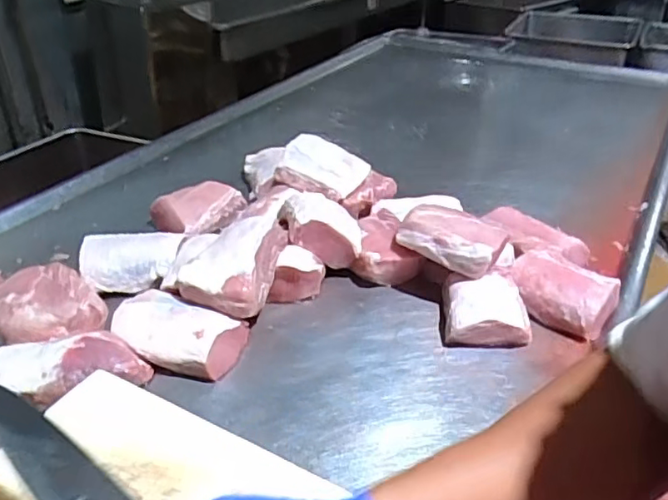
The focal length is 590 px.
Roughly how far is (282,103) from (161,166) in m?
0.525

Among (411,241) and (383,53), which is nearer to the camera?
(411,241)

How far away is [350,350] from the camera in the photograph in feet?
2.829

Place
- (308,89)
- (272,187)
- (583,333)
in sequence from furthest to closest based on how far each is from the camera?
(308,89)
(272,187)
(583,333)

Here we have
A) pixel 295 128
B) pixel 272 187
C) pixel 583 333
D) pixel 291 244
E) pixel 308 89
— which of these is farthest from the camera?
pixel 308 89

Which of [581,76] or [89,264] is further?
[581,76]

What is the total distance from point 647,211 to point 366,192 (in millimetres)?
584

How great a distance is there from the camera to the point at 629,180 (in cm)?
136.6

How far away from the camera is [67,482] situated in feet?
1.221

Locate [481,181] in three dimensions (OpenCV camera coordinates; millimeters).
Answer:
(345, -160, 1367)

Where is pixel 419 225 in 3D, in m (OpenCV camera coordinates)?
(0.137, -0.039, 0.942)

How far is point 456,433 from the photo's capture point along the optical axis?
73.7 centimetres

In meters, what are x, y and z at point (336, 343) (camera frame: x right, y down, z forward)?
(0.004, 0.140, 0.878)

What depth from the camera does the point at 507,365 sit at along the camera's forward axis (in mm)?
837

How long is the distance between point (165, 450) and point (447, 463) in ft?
0.851

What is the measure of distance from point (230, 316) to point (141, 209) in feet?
1.931

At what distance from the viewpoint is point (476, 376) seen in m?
0.815

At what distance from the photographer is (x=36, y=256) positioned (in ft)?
3.704

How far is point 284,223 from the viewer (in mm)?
1050

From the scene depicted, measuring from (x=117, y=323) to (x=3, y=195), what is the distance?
1.367 m

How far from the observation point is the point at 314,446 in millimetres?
714

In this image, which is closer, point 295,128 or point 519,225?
point 519,225

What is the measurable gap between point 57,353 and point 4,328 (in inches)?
5.46
